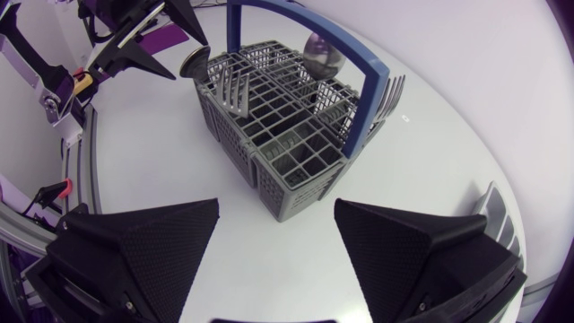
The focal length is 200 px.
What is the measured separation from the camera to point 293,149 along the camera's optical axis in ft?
0.603

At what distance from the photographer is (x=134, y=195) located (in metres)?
0.260

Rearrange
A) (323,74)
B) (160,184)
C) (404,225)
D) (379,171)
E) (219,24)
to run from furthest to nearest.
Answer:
(219,24), (379,171), (160,184), (323,74), (404,225)

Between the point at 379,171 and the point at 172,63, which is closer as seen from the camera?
the point at 379,171

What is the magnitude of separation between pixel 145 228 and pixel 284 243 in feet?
0.755

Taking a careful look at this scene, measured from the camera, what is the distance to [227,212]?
263 millimetres

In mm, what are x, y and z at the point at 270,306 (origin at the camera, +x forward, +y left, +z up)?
(197, 10, -190)

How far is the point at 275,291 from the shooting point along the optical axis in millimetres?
209

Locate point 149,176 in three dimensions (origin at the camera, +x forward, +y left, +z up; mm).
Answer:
(281, 209, -41)

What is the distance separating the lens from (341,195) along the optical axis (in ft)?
0.942

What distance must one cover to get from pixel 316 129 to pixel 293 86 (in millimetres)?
68

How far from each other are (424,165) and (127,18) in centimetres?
51.9

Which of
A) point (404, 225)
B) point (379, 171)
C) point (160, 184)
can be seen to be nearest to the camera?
point (404, 225)

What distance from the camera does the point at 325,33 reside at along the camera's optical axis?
0.127 m

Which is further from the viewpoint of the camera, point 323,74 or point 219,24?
point 219,24

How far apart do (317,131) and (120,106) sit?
17.78 inches

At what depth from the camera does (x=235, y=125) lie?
197 millimetres

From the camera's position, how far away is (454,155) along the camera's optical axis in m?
0.347

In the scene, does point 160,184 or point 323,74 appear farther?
point 160,184

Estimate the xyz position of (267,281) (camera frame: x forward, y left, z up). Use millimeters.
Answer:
(216, 14, -161)

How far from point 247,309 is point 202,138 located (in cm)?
27.0

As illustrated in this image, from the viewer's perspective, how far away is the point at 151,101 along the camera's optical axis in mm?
374

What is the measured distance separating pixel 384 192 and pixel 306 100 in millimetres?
199
